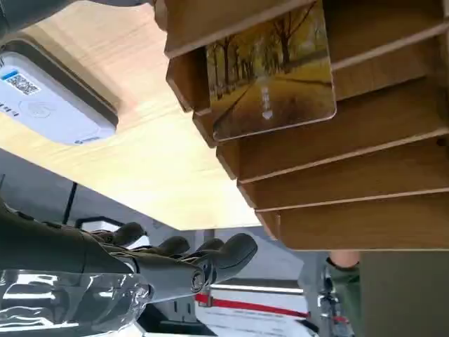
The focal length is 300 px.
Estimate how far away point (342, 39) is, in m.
0.12
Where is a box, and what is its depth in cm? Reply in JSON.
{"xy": [372, 133], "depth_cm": 14.5}
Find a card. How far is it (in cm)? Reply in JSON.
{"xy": [271, 71], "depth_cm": 13.3}
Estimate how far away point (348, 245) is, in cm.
18.9
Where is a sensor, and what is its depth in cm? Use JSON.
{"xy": [47, 102], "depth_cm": 27.9}
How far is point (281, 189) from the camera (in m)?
0.20
